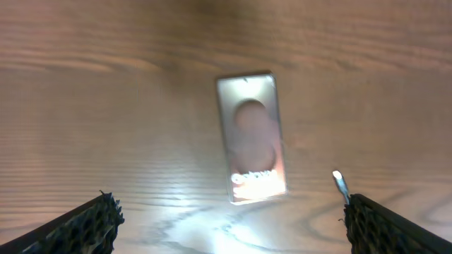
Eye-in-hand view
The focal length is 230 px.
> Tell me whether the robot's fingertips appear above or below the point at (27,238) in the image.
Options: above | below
above
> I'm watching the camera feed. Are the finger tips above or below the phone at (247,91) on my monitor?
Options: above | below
below
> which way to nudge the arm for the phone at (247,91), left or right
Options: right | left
right
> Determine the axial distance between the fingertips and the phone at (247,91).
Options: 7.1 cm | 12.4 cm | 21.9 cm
21.9 cm
